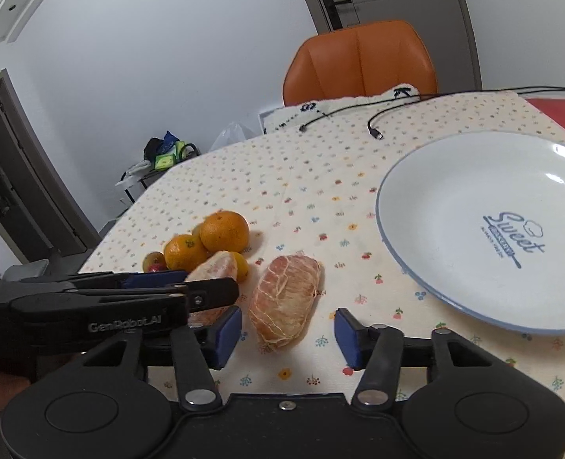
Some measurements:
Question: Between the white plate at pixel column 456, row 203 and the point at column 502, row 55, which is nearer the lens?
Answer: the white plate at pixel column 456, row 203

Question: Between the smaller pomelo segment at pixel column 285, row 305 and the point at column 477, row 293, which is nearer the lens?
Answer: the point at column 477, row 293

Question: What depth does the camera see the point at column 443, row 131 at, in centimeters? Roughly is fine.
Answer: 31 centimeters

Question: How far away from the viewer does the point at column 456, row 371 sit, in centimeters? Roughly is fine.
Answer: 6 centimeters

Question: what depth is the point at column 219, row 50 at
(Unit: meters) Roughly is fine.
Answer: 1.48 meters

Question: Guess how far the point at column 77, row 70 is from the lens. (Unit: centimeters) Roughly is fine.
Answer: 160 centimeters

